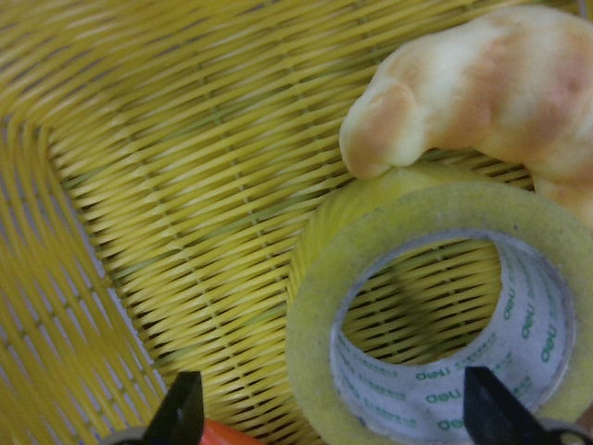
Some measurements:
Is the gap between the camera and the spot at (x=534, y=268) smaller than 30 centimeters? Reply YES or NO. YES
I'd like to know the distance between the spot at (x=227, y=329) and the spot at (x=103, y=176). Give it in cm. Measured point to point, the spot at (x=227, y=329) and the spot at (x=103, y=176) are 8.3 centimeters apart.
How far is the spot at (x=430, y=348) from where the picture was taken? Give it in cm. In this image, the depth of the spot at (x=430, y=348) is roughly 19.5 centimeters.
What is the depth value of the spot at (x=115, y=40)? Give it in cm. The z-distance from the camera to the spot at (x=115, y=40) is 14.8 centimeters.
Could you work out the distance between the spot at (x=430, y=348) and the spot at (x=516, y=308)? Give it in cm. The Euclidean distance from the spot at (x=430, y=348) to the spot at (x=516, y=308) measures 4.2 centimeters.
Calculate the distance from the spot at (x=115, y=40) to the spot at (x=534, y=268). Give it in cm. The straight-line distance between the spot at (x=115, y=40) and the spot at (x=534, y=268) is 16.6 centimeters.
